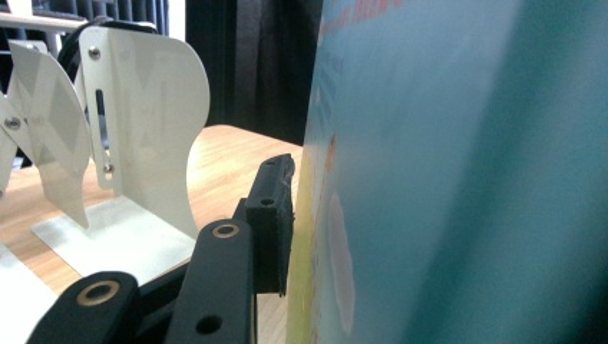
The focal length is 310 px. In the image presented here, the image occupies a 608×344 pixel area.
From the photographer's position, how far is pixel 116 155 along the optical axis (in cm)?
32.3

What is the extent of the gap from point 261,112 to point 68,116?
1.417 metres

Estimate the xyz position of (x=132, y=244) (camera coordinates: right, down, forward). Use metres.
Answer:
(-0.150, 0.063, 0.271)

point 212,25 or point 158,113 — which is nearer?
point 158,113

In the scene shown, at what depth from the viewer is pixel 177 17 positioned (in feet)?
7.168

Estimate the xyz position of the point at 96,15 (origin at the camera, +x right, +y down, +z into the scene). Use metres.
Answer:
(-1.129, -0.858, 1.681)

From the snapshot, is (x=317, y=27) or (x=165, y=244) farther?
(x=317, y=27)

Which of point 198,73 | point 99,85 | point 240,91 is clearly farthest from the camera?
point 240,91

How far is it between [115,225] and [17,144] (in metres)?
0.101

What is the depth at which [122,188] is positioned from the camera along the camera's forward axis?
338 mm

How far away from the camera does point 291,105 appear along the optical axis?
1.489 meters

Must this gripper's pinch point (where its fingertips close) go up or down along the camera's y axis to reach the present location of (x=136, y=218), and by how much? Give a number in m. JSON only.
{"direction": "down", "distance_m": 0.038}

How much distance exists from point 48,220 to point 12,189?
0.277ft

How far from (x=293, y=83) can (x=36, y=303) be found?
1.350 m

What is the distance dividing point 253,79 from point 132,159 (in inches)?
52.39

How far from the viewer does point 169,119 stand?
264mm

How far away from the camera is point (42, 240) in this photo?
10.32 inches

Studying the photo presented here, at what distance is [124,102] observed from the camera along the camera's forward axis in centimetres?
29.6

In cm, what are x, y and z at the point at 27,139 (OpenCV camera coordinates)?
(-23.3, -2.8, 26.1)

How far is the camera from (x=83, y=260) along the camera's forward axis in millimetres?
246

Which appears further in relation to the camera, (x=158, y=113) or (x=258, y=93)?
(x=258, y=93)

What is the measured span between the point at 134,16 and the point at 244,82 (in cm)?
94.8

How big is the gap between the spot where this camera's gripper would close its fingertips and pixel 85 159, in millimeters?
195

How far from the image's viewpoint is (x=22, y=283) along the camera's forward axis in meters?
0.218

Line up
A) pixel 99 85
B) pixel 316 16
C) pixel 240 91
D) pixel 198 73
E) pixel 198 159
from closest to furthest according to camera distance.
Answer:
pixel 198 73, pixel 99 85, pixel 198 159, pixel 316 16, pixel 240 91

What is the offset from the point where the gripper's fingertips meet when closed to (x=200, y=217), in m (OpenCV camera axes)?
(-0.118, 0.039, 0.211)
